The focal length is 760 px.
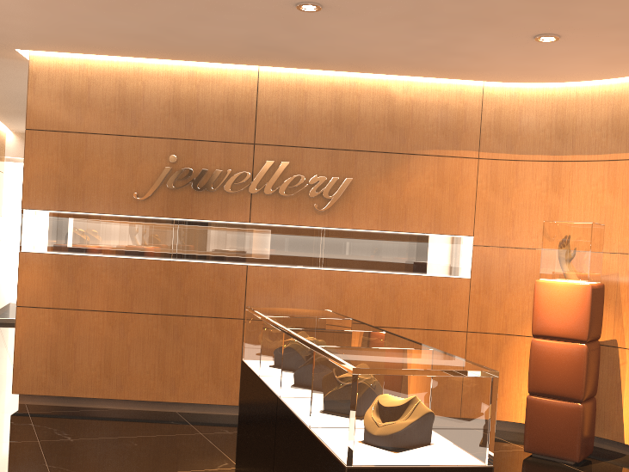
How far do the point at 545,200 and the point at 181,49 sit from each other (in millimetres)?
3622

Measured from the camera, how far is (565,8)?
16.6 ft

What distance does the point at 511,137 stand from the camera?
7365 millimetres

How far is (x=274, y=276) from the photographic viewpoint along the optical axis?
724 centimetres

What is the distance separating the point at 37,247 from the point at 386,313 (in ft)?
11.0

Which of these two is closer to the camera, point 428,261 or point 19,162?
point 428,261

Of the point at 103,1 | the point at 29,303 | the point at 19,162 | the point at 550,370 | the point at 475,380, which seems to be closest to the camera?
the point at 475,380

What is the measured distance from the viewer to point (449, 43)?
604 centimetres

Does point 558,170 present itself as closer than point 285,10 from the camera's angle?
No

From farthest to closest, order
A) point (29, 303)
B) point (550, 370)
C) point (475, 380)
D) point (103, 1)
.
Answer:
1. point (29, 303)
2. point (550, 370)
3. point (103, 1)
4. point (475, 380)

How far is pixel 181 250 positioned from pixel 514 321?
3.24 m

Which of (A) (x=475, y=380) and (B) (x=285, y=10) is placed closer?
(A) (x=475, y=380)

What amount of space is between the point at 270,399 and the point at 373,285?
10.5 feet

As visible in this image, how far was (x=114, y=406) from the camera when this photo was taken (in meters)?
7.18

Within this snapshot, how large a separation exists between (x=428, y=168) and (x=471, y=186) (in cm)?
45

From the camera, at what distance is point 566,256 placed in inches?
251

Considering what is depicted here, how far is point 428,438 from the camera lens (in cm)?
292

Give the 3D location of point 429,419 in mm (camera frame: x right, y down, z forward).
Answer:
(442, 704, 2921)

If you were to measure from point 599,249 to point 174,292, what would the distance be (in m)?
3.81

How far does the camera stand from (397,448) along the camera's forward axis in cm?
289

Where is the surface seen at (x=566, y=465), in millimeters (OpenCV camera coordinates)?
(2061, 1880, 6245)

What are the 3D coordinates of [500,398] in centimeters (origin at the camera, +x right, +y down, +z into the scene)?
(178, 156, 732)

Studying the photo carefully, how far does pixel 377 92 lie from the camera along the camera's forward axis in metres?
7.32
